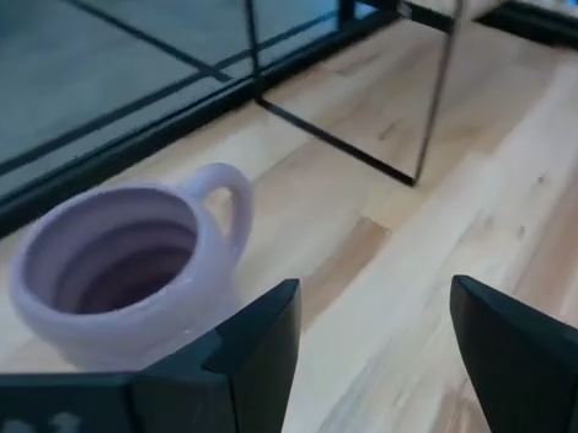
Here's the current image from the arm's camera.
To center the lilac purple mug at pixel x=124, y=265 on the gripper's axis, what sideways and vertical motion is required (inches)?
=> Move 5.0 inches left and 1.5 inches down.
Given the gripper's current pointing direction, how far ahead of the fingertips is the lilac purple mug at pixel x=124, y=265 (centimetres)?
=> Around 9.9 centimetres forward.
